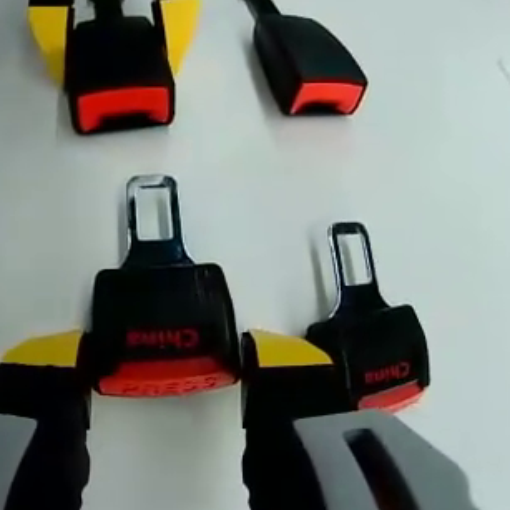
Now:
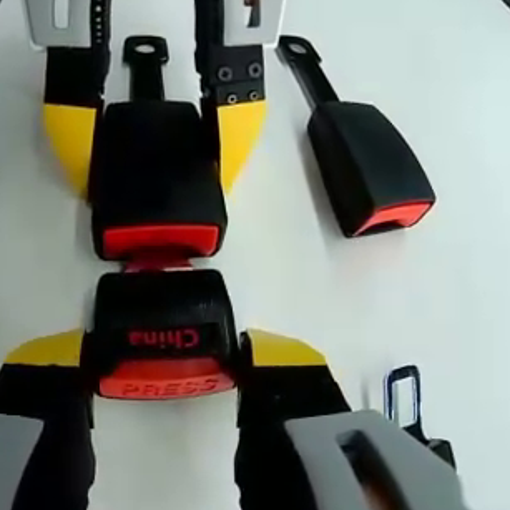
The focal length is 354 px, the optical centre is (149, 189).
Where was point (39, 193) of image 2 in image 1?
[23, 92]
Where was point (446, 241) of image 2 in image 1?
[395, 137]
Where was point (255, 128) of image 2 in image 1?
[192, 18]
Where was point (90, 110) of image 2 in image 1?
[63, 8]
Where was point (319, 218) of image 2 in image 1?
[262, 106]
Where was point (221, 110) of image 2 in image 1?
[163, 3]
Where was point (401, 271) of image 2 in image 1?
[346, 152]
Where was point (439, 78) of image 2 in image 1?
[395, 16]
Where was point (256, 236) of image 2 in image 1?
[203, 115]
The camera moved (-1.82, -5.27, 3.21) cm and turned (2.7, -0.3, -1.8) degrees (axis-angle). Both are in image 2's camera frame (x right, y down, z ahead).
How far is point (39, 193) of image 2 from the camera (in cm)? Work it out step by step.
Match in image 1: (23, 92)
Lens distortion: too large to triangulate
Estimated depth ≈ 16.6 cm
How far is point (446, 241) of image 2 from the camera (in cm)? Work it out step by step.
Match in image 1: (395, 137)
Lens distortion: too large to triangulate
Estimated depth ≈ 15.9 cm
